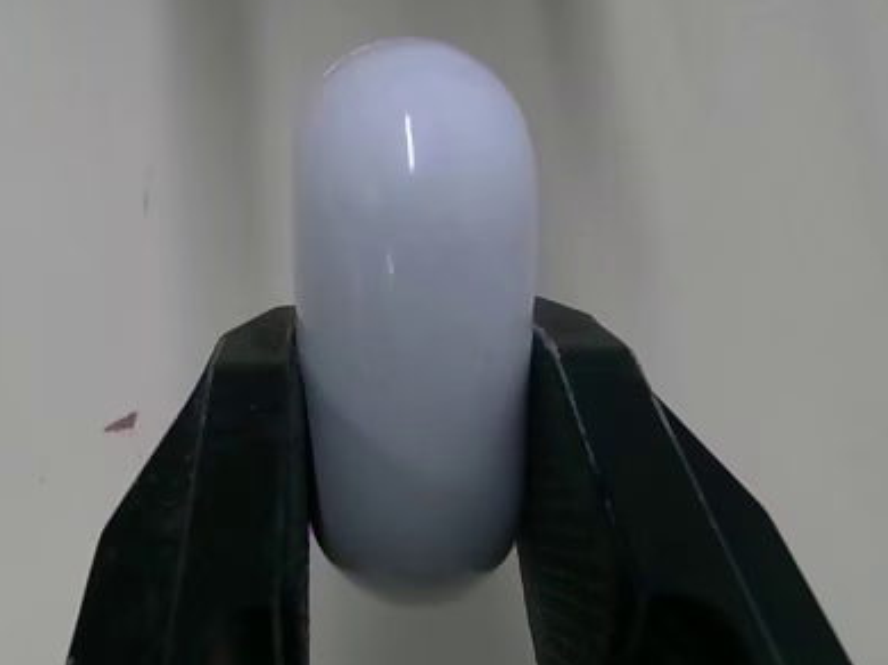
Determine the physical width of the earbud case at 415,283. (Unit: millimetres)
Roughly 20 millimetres.

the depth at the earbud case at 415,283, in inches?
It's roughly 2.8 inches from the lens.

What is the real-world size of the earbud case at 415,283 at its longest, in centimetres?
Around 4.9 centimetres, longest side.

